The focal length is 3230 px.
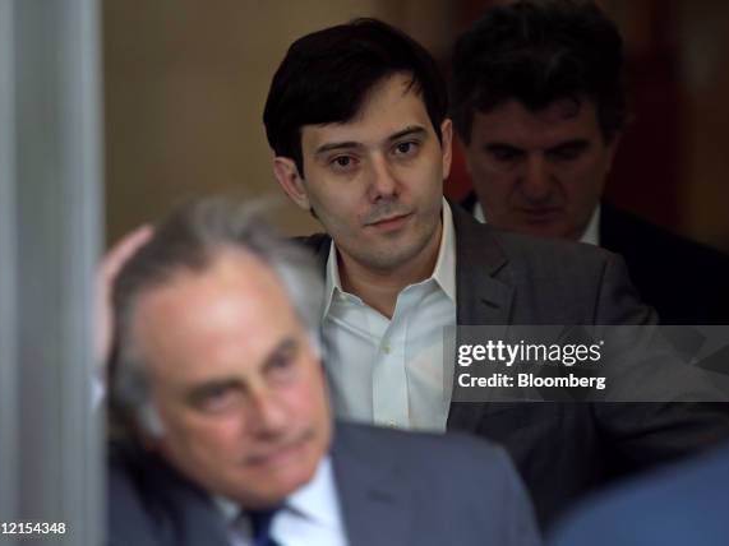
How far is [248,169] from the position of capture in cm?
519

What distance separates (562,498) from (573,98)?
64.4 inches

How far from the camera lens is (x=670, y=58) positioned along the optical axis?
8521mm

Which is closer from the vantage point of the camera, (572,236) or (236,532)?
(236,532)

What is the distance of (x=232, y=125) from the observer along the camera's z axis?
5.38 m

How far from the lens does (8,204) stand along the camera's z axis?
12.5ft

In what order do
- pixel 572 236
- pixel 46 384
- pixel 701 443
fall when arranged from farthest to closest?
pixel 572 236 → pixel 701 443 → pixel 46 384

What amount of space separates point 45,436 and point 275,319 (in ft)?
1.22

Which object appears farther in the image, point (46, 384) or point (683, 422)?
point (683, 422)

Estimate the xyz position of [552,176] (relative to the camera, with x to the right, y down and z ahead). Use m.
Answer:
(0.39, -0.20, 6.80)

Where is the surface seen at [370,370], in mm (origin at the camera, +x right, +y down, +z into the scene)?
(11, 168, 5551)

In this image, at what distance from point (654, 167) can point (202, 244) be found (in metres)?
4.64

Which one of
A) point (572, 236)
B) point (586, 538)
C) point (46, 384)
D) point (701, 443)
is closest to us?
point (586, 538)

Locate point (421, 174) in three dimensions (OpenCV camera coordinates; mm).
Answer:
(98, -170, 5535)

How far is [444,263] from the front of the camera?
5797mm

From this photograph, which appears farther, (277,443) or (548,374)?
(548,374)

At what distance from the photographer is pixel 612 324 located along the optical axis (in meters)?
5.77

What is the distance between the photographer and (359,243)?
551 cm

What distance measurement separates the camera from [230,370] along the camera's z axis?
3977 mm

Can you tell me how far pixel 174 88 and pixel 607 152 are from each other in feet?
7.20

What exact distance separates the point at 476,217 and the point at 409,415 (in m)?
1.18

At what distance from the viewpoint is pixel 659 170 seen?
8639 mm

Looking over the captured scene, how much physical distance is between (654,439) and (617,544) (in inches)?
100
